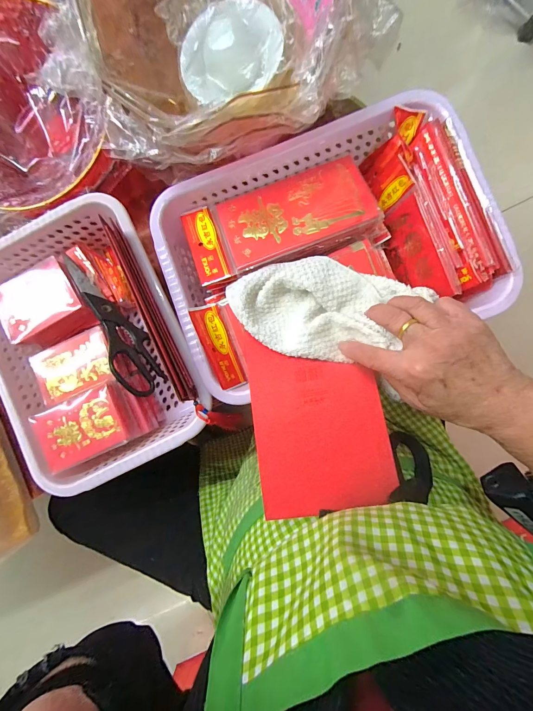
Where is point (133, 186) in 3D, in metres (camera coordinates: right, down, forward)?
(-0.184, -0.233, 0.404)

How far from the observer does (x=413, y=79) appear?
3.685 feet

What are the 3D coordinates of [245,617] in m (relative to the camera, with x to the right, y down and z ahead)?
(-0.014, 0.178, 0.199)

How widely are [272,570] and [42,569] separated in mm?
1457

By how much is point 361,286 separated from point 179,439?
252 millimetres

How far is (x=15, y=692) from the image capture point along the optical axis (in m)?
0.183

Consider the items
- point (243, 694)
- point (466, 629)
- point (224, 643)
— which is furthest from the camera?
point (224, 643)

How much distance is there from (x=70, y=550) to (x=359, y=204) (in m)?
1.519

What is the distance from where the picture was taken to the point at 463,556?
0.597 ft

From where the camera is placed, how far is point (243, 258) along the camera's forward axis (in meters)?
0.324

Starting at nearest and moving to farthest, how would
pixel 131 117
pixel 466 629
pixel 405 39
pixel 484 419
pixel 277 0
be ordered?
pixel 466 629
pixel 484 419
pixel 131 117
pixel 277 0
pixel 405 39

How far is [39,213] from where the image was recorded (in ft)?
1.156

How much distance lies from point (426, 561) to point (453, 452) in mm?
255

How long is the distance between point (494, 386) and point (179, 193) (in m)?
0.351

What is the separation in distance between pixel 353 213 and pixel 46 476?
0.445 m

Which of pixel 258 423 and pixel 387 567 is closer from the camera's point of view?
pixel 387 567

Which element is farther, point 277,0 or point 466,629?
point 277,0

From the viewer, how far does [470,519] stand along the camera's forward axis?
21.6 centimetres

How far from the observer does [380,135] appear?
1.100 feet

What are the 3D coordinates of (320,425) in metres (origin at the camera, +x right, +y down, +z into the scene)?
(0.053, 0.069, 0.288)

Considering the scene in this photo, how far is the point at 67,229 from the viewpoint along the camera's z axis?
1.180ft

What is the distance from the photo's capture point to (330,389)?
29.2 centimetres

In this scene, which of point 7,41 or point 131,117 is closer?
point 131,117
